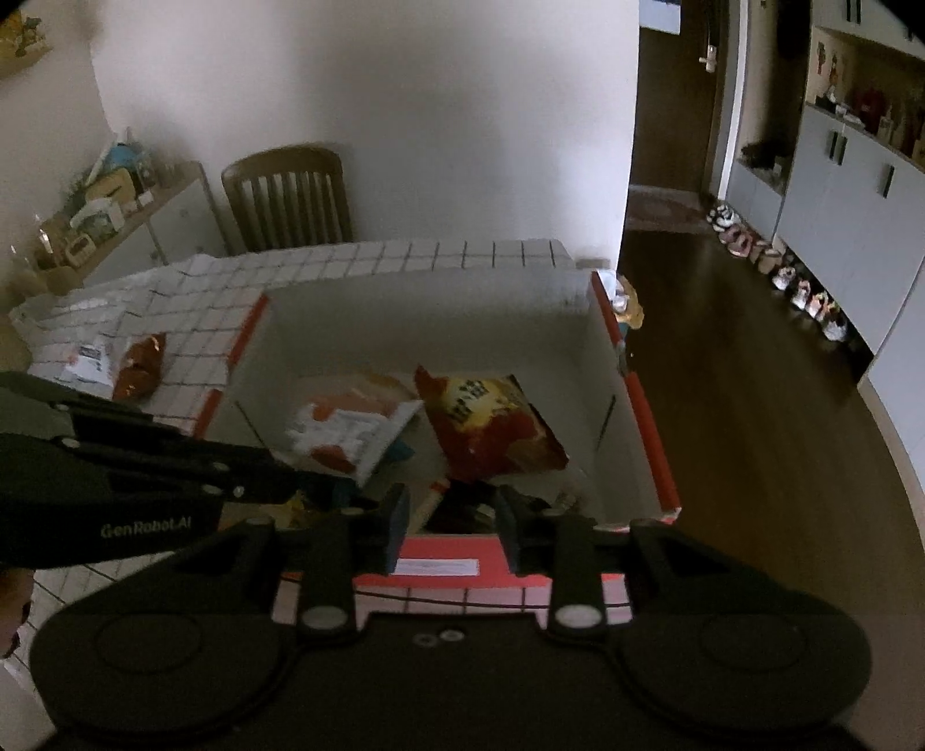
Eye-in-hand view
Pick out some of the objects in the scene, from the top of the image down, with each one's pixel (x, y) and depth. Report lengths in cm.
brown door: [677, 95], 191.3 cm
wooden chair: [285, 197], 111.6 cm
white cabinet: [751, 197], 190.3 cm
white cabinet: [187, 226], 102.9 cm
shoe: [742, 247], 188.0 cm
white cabinet: [138, 252], 84.6 cm
shoe: [770, 259], 171.3 cm
shoe: [785, 276], 163.2 cm
shoe: [799, 300], 154.5 cm
white cardboard box: [546, 328], 35.6 cm
white plastic snack package: [92, 362], 42.4 cm
red snack bag: [139, 375], 38.3 cm
red snack bag: [484, 428], 27.1 cm
white plastic snack package: [347, 435], 27.0 cm

